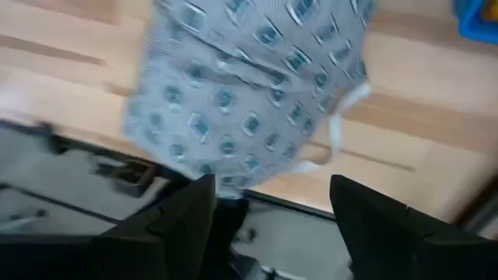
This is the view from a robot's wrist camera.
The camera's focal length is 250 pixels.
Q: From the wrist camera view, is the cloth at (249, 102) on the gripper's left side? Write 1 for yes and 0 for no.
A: 1
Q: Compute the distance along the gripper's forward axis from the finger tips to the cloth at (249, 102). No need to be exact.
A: 84 millimeters
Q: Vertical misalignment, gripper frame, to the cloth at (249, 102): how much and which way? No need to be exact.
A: up by 18 millimeters
